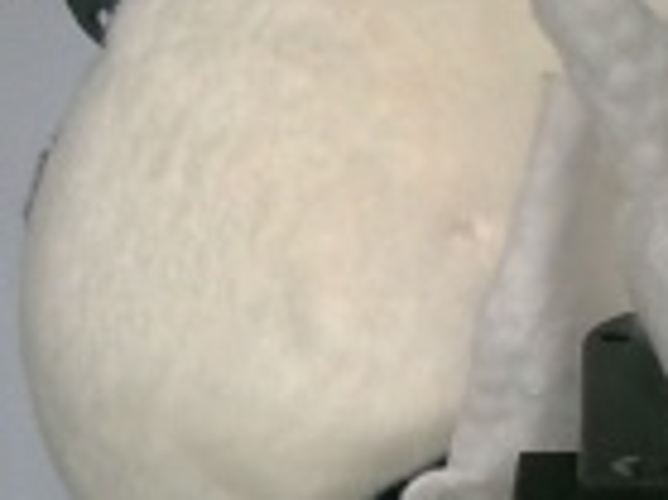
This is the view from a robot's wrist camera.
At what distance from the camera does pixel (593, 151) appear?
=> 11.8 cm.
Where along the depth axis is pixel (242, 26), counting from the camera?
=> 15.2 cm.
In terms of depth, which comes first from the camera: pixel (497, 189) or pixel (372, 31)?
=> Pixel (497, 189).
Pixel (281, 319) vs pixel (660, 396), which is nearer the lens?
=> Pixel (660, 396).
